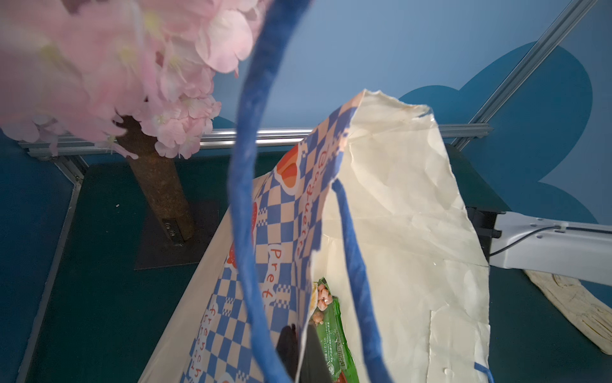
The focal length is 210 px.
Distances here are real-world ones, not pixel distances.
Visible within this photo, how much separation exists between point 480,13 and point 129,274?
861mm

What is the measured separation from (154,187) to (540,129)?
926 mm

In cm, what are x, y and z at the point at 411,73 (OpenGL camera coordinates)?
(27.8, 30.8, -54.3)

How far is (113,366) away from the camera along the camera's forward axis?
303 mm

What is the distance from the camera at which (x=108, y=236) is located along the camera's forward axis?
39.4cm

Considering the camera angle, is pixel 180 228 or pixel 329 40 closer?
pixel 180 228

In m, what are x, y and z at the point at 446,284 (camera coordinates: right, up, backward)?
(0.157, -0.082, -0.232)

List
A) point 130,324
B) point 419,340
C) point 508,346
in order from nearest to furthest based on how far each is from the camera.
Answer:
1. point 419,340
2. point 130,324
3. point 508,346

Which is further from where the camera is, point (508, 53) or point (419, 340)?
point (508, 53)

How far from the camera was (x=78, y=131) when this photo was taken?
14.1 centimetres

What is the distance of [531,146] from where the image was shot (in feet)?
2.011

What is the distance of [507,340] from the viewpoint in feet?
1.405

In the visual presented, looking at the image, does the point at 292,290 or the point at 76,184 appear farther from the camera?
the point at 76,184

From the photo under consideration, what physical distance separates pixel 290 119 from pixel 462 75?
484 mm

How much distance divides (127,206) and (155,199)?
17.7 cm

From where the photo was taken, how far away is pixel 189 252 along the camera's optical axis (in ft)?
1.320

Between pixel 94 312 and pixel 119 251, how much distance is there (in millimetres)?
96

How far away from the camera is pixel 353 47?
0.464 m

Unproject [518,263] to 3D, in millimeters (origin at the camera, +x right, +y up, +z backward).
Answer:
(249, -64, -245)

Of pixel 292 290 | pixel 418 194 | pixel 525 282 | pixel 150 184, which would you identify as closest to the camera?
pixel 292 290

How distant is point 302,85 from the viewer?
1.646 ft

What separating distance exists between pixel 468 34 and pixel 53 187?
3.049ft

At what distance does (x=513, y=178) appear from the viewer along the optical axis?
659 mm
